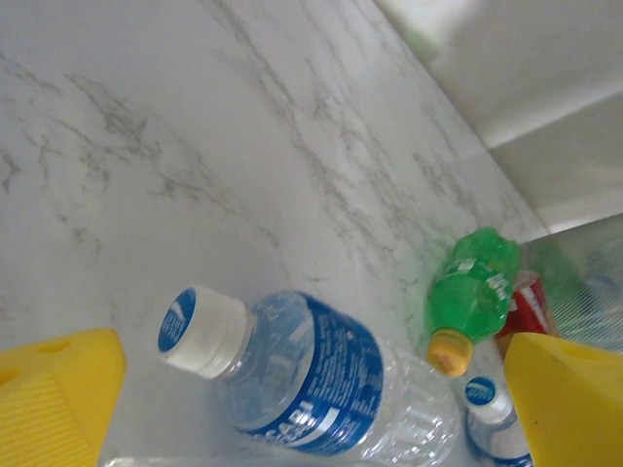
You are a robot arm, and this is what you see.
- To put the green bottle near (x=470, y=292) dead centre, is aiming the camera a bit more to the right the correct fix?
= yes
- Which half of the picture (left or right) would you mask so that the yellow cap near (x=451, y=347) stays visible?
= left
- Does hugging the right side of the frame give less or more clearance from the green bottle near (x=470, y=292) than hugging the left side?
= less
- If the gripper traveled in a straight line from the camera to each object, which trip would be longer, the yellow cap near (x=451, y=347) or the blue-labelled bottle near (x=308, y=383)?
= the yellow cap
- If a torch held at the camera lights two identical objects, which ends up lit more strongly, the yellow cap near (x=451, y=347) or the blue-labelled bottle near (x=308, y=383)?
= the blue-labelled bottle
